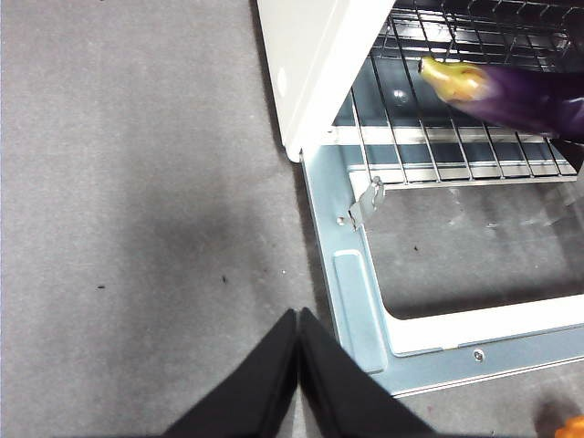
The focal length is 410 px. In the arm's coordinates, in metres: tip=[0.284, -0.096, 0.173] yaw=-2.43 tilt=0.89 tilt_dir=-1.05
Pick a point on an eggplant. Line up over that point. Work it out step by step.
Eggplant: at (534, 102)
Spot straight below the gripper: (246, 388)
Error right in the image ≈ 0.165 m
Error up in the image ≈ 0.163 m
Image right, in the arm's axes = (cos(yaw), sin(yaw)) = (cos(-2.43), sin(-2.43)) = (-0.757, -0.653)
Image up, in the arm's axes = (-sin(yaw), cos(yaw)) = (0.653, -0.757)
Move = error right × image right + error up × image up = 0.165 × (-0.757, -0.653) + 0.163 × (0.653, -0.757) = (-0.018, -0.231) m
Target = tip + move = (0.284, -0.096) + (-0.018, -0.231) = (0.266, -0.327) m
Distance to move = √((-0.018)² + (-0.231)²) = 0.232 m
Lined up before the move (within 0.02 m)? 0.232 ≥ 0.02, so no
